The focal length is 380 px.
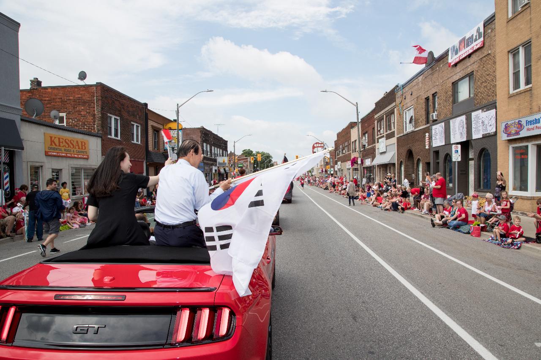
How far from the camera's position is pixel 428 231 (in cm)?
1266

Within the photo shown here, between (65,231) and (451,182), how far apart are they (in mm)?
20963

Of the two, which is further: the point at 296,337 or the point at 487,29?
the point at 487,29

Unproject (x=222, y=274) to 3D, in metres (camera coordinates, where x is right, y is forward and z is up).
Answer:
(-0.32, 2.54, -0.63)

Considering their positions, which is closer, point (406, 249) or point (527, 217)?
point (406, 249)

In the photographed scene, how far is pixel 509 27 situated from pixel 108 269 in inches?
780

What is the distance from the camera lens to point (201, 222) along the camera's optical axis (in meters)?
2.60

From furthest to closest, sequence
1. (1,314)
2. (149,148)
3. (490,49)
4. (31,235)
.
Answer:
(149,148)
(490,49)
(31,235)
(1,314)

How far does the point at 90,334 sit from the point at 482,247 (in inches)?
395

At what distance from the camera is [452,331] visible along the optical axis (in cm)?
427

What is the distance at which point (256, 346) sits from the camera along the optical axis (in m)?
2.45

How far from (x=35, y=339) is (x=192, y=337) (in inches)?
34.4

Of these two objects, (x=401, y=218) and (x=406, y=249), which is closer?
(x=406, y=249)

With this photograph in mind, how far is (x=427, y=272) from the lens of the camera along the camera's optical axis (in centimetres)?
703

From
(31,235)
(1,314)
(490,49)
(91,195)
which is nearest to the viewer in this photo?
(1,314)

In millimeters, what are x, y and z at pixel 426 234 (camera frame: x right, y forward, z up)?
(4896, 12055, -1714)

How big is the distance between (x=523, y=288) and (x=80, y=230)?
1434 centimetres

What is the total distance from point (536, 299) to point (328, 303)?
299 centimetres

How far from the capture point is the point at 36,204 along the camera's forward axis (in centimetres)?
1098

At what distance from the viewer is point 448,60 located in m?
23.5

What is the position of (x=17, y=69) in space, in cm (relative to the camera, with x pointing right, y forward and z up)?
(-1181, 1788, 518)

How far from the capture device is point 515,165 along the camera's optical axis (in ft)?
54.7

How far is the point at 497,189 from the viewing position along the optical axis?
45.2ft
